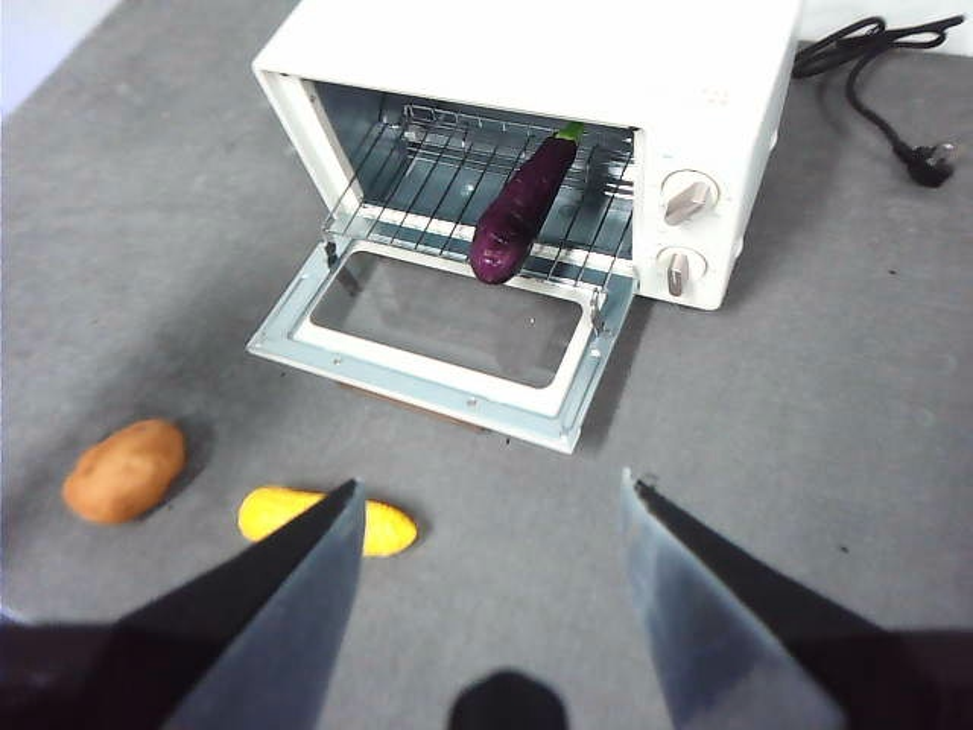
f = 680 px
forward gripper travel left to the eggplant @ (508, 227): 37.8 centimetres
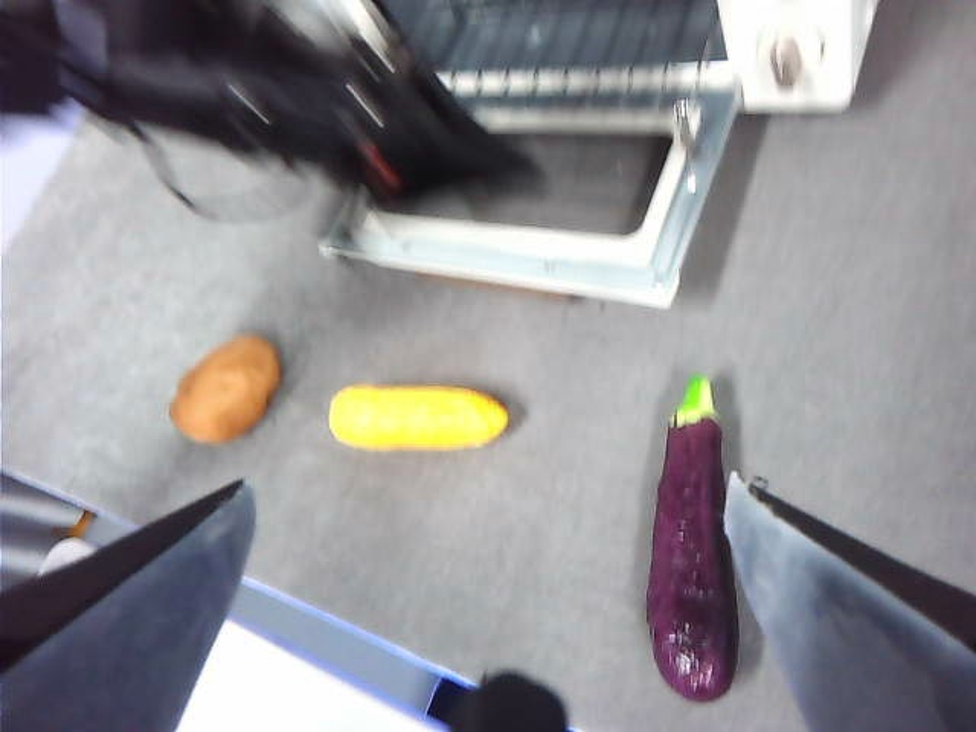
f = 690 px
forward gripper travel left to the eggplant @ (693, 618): 15.8 centimetres
